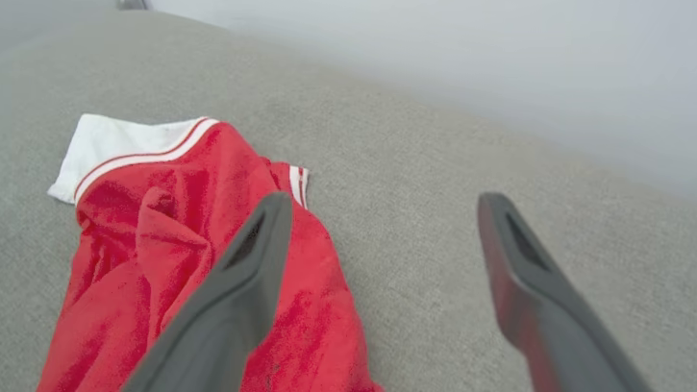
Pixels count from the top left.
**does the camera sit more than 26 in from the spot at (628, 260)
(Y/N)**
N

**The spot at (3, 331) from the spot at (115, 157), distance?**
about 13.3 cm

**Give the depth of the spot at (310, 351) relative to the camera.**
about 23.8 cm

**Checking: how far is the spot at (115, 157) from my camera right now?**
about 35.5 cm

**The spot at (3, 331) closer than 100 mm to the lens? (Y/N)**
N

